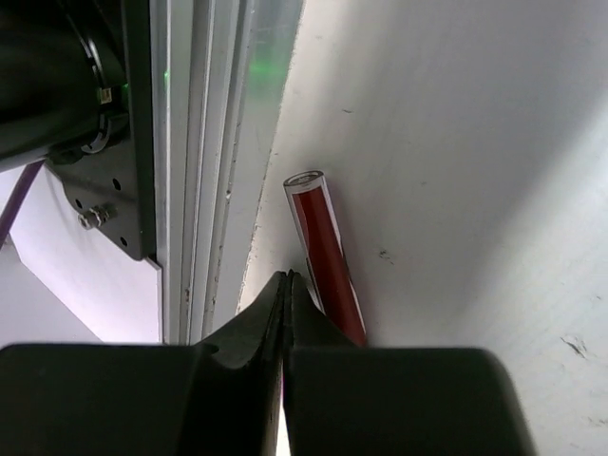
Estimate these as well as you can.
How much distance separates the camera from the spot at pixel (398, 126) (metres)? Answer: About 0.095 m.
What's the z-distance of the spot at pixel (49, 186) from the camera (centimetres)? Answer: About 24.6 cm.
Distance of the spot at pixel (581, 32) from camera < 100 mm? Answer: Yes.
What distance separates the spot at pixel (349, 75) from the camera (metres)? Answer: About 0.095 m.
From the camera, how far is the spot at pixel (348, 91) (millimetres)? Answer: About 97 mm.
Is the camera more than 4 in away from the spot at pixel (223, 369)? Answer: No.
